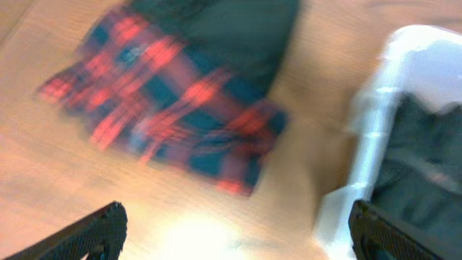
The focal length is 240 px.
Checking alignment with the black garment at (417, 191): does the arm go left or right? Right
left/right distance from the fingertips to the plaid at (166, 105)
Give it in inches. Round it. Left by 4 in
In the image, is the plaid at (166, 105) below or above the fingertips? Above
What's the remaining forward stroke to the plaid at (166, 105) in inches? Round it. 9 in
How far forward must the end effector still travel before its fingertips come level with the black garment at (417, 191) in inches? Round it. 5 in
